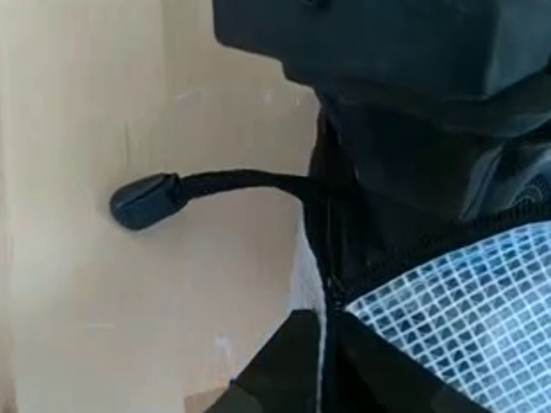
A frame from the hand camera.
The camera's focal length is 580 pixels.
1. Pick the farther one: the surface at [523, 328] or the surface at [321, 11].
The surface at [523, 328]
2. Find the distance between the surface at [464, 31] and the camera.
3.3 inches
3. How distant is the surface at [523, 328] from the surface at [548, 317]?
0.3 inches
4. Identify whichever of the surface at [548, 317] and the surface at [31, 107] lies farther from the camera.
The surface at [548, 317]
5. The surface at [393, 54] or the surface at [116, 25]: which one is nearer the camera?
The surface at [393, 54]
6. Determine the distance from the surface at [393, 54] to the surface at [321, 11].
0.5 inches
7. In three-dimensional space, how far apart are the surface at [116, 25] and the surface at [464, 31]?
4.0 inches
